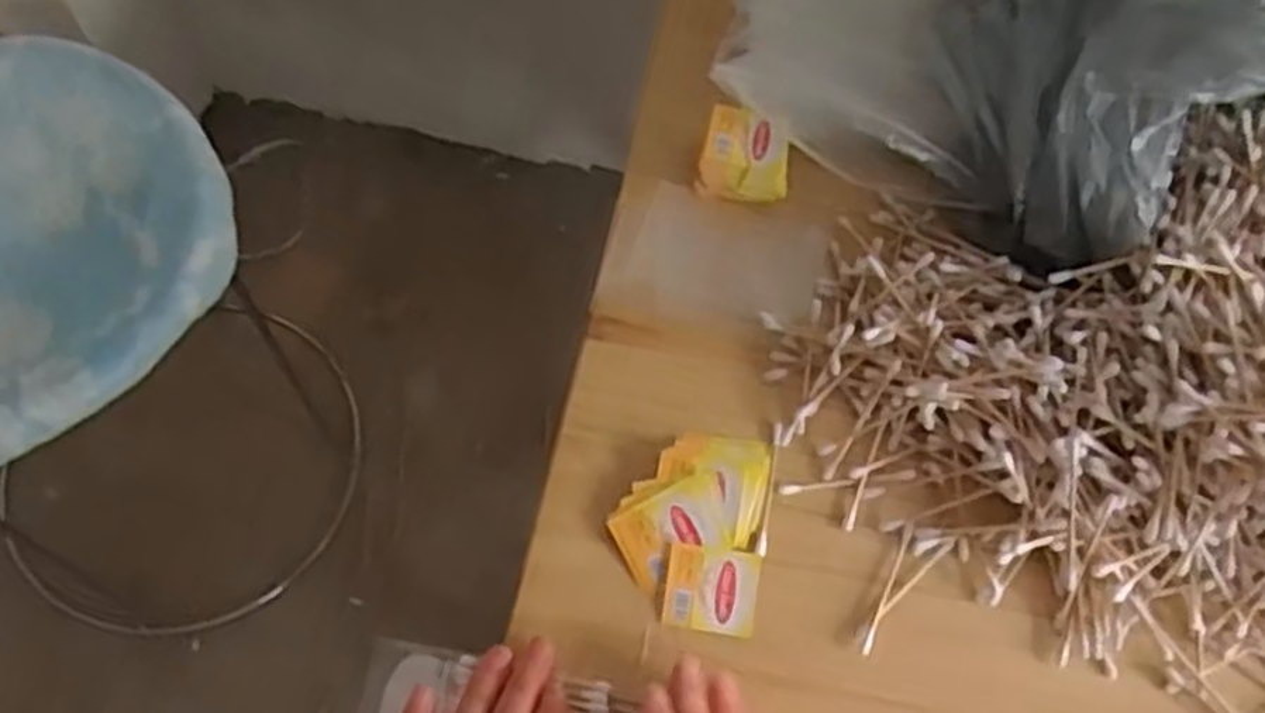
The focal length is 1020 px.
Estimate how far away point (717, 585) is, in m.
0.488
